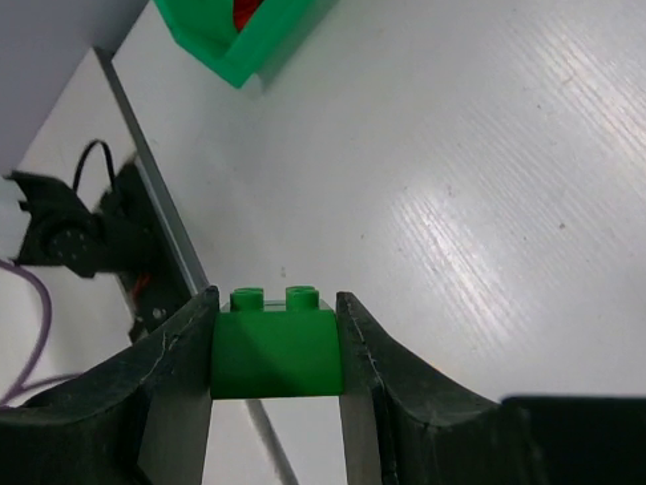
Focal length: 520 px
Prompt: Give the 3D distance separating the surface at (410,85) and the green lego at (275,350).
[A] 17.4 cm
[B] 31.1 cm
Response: B

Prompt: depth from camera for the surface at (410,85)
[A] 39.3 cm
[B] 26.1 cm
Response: A

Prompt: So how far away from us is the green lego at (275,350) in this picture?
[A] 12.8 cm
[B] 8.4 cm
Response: A

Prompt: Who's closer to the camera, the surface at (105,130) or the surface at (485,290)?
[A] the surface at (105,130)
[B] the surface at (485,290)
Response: B

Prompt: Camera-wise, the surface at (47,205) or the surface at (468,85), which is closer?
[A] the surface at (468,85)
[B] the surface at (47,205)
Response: A

